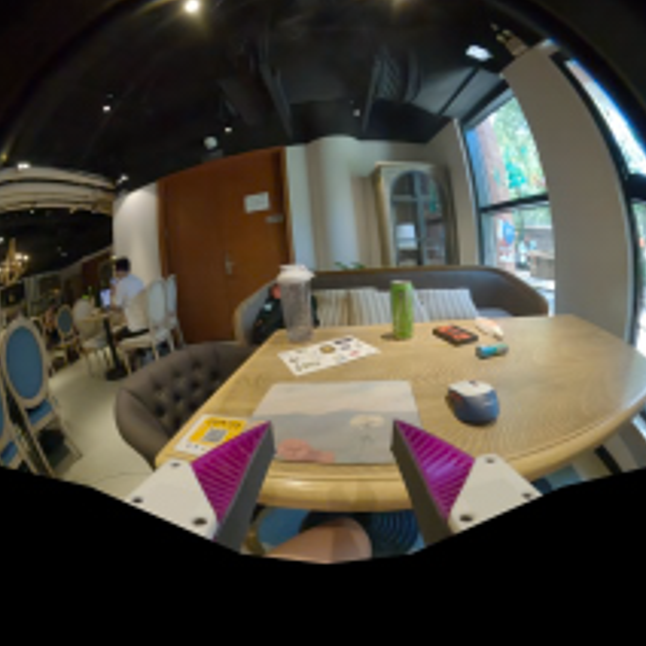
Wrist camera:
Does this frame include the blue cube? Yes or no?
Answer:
No
Is there a pale grey mouse mat in view? Yes or no?
Answer:
Yes
In terms of distance to the camera, which is greater: the small dark mouse or point 153,166?
Answer:
Point 153,166
